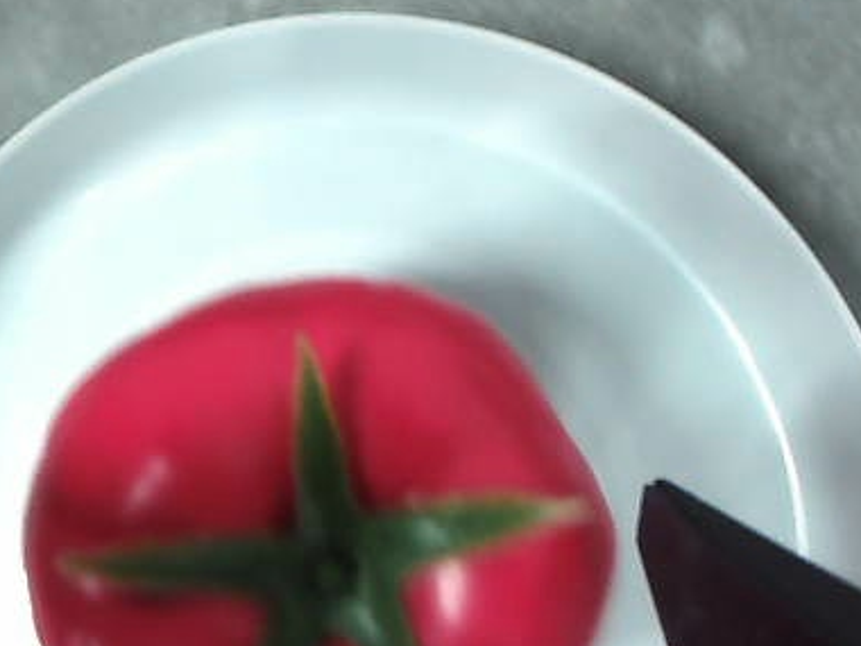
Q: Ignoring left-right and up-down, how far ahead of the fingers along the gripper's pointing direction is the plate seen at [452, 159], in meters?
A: 0.080 meters
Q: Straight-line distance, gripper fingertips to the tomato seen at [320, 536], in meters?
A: 0.004 meters
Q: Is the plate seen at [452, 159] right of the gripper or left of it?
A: right
